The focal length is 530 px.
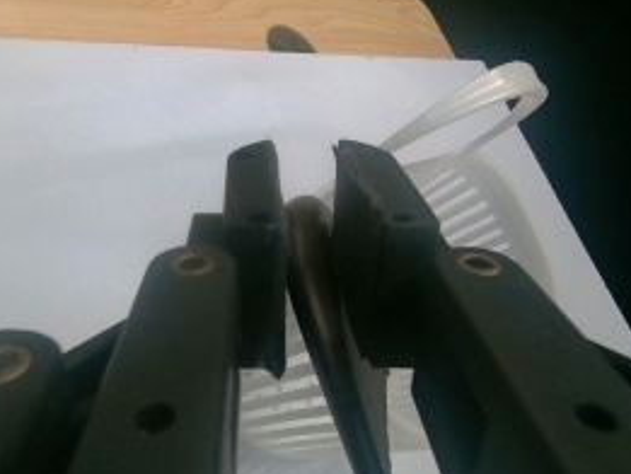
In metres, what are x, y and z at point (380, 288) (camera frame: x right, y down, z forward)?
(0.010, 0.009, 0.087)

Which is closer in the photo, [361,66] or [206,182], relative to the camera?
[206,182]

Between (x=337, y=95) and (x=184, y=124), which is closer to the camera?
(x=184, y=124)

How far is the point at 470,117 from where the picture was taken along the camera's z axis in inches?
18.55

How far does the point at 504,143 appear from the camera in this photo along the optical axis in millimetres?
493

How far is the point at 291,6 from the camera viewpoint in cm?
39.9

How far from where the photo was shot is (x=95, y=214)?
207 mm

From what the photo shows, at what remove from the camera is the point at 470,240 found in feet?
0.820

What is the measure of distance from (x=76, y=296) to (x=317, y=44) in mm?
285

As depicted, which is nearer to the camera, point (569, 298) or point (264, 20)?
point (264, 20)

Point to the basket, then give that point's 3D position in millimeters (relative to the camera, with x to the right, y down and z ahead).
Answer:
[470, 194], at (69, -19, 243)

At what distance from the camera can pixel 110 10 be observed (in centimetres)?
28.0

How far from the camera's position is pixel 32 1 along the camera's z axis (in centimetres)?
24.9

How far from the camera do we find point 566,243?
0.490 m

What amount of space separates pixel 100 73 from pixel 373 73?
0.219 meters

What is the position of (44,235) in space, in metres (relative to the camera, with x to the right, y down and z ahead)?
(-0.102, 0.000, 0.189)

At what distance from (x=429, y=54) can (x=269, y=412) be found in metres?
0.432

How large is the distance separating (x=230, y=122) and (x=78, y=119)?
0.083m

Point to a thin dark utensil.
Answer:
(313, 247)
